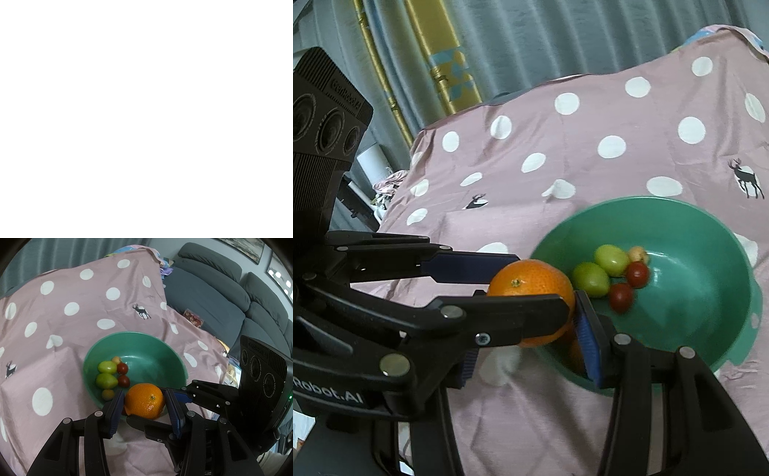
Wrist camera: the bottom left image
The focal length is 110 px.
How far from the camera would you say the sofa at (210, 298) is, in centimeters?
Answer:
It's 56 cm away.
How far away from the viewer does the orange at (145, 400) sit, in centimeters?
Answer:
Its depth is about 10 cm.
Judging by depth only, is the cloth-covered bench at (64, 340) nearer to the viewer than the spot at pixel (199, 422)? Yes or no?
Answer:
no
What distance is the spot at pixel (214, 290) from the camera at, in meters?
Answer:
0.56 m from the camera.
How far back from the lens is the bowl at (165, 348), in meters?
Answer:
Roughly 0.27 m from the viewpoint.
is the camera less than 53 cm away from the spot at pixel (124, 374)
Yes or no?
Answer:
yes
